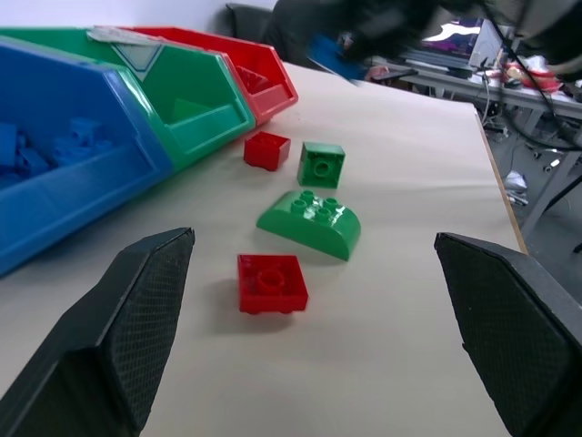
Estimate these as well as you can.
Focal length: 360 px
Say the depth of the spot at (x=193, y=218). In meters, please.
about 0.237 metres
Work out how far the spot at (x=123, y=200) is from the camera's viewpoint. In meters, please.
about 0.194 metres
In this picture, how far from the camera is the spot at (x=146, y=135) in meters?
about 0.215 metres
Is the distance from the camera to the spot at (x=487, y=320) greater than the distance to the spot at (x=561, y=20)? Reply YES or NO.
NO
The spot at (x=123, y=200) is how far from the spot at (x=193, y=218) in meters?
about 0.051 metres
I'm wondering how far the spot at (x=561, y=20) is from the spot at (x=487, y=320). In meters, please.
about 0.307 metres
